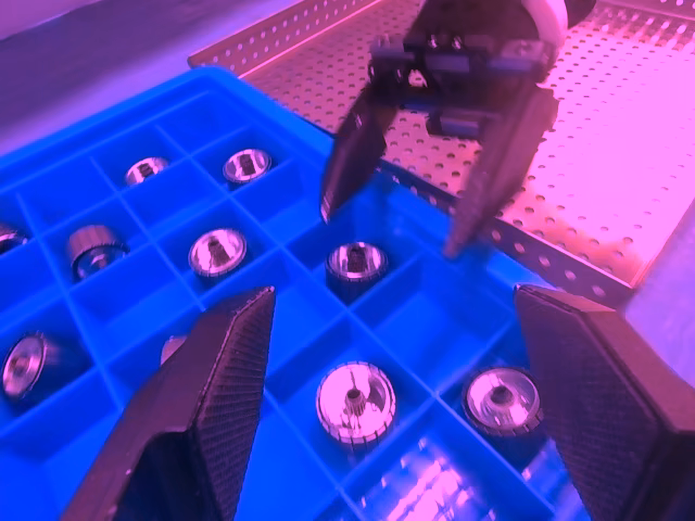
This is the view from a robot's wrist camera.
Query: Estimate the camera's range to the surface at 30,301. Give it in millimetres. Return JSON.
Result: {"value_mm": 261}
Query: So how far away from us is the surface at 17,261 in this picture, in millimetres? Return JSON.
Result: {"value_mm": 253}
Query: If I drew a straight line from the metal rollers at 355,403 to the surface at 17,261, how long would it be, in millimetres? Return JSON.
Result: {"value_mm": 221}
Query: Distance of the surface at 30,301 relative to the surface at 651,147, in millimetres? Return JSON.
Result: {"value_mm": 446}
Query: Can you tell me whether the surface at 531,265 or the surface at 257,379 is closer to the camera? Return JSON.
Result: {"value": "surface at 257,379"}
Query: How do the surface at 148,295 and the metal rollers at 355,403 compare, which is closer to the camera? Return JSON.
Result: {"value": "metal rollers at 355,403"}
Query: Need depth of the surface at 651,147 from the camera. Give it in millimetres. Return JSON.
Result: {"value_mm": 323}
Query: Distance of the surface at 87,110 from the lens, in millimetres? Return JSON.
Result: {"value_mm": 428}
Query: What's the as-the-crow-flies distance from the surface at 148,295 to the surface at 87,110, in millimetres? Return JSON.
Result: {"value_mm": 284}
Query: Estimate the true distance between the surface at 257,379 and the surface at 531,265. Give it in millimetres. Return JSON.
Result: {"value_mm": 200}
